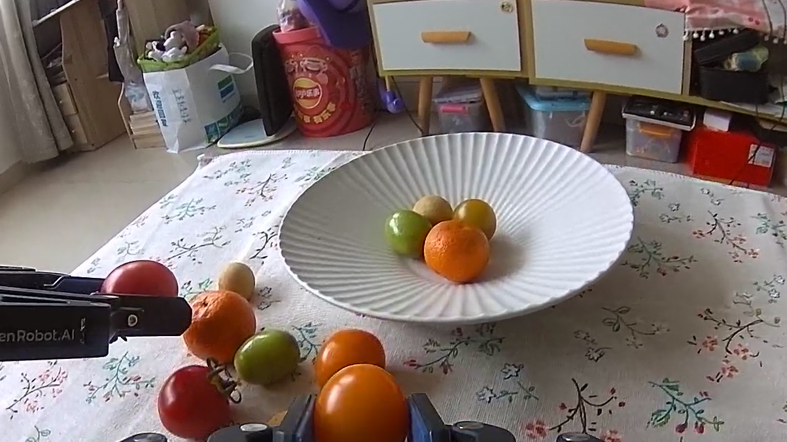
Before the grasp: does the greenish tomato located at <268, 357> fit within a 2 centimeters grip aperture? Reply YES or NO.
NO
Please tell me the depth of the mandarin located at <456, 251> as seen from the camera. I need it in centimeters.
25.9 centimeters
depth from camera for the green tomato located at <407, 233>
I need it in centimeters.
29.1 centimeters
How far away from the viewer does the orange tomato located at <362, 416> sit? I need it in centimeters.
12.7 centimeters
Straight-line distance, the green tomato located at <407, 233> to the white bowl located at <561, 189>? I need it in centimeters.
10.7 centimeters
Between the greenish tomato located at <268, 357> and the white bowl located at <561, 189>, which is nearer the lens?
the greenish tomato
